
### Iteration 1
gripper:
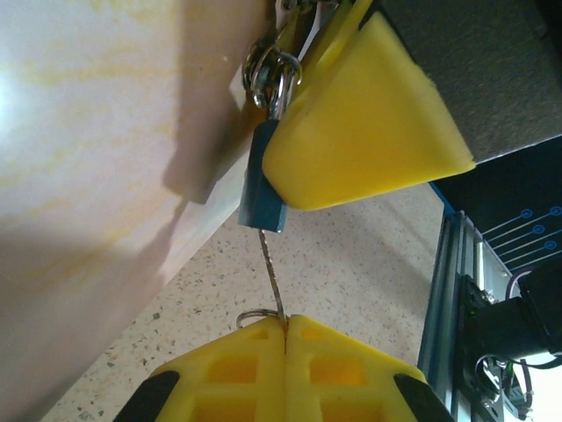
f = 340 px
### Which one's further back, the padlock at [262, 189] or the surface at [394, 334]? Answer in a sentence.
Of the padlock at [262, 189] and the surface at [394, 334], the one with the larger depth is the surface at [394, 334].

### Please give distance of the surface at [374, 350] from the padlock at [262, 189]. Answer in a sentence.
The actual distance between the surface at [374, 350] and the padlock at [262, 189] is close to 4.5 centimetres.

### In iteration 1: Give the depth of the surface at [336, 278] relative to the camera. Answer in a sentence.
The distance between the lens and the surface at [336, 278] is 29.8 centimetres.

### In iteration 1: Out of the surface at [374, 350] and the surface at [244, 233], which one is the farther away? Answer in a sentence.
Of the pair the surface at [374, 350] and the surface at [244, 233], the one farther out is the surface at [244, 233].


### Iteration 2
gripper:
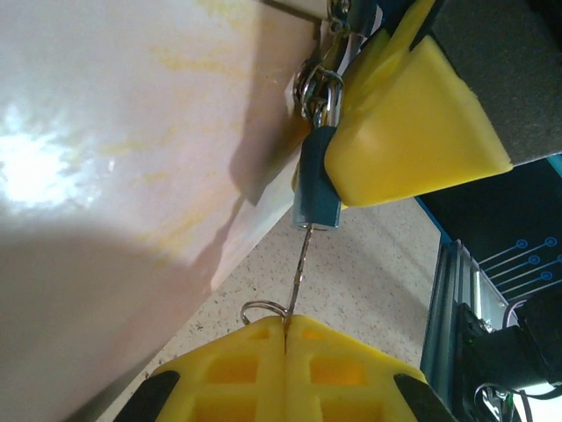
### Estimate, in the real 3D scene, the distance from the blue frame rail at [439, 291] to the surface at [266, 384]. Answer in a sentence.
A string stretched from the blue frame rail at [439, 291] to the surface at [266, 384] would measure 48.1 centimetres.

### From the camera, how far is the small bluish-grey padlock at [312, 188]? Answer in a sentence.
From where the picture was taken, the small bluish-grey padlock at [312, 188] is about 8.8 centimetres away.

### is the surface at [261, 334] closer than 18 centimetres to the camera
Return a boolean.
true


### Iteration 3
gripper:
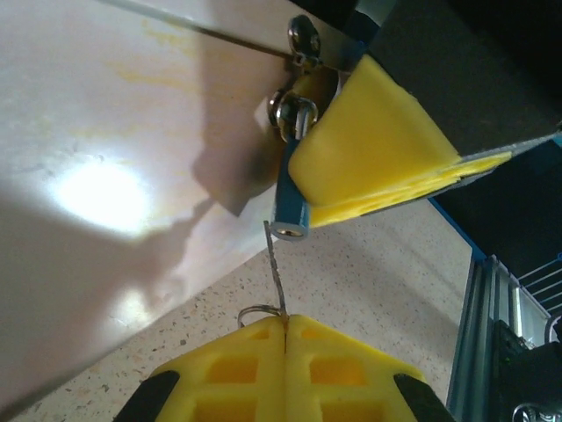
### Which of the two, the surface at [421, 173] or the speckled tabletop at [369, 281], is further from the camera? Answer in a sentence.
Of the surface at [421, 173] and the speckled tabletop at [369, 281], the more distant from the viewpoint is the speckled tabletop at [369, 281].

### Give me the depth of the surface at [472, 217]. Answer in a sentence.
From the lens, the surface at [472, 217] is about 65.2 centimetres away.

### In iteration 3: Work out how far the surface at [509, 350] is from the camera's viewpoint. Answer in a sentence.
The z-distance from the camera to the surface at [509, 350] is 42.4 centimetres.

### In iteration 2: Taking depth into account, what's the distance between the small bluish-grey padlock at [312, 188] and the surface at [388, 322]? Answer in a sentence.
Between the small bluish-grey padlock at [312, 188] and the surface at [388, 322], the distance is 29.4 centimetres.

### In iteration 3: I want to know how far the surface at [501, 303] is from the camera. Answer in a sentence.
The surface at [501, 303] is at a depth of 53.2 centimetres.

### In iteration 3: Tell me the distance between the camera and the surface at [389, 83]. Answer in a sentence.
The surface at [389, 83] is at a depth of 8.1 centimetres.

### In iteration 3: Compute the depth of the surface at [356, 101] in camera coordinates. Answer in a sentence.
The camera is separated from the surface at [356, 101] by 8.6 centimetres.

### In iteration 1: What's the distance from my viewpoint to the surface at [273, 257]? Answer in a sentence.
By my estimate, the surface at [273, 257] is 25.9 centimetres from the camera.

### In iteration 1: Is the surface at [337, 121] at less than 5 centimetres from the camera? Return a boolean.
false

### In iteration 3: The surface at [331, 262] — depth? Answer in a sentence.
Measured from the camera, the surface at [331, 262] is 33.5 centimetres away.

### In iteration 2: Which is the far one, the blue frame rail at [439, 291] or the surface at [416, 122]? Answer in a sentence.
Measured from the camera, the farther of the blue frame rail at [439, 291] and the surface at [416, 122] is the blue frame rail at [439, 291].

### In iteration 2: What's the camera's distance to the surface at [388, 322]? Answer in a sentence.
Measured from the camera, the surface at [388, 322] is 34.0 centimetres away.

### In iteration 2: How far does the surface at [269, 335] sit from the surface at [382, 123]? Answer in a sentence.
The segment joining the surface at [382, 123] and the surface at [269, 335] has a length of 5.6 centimetres.

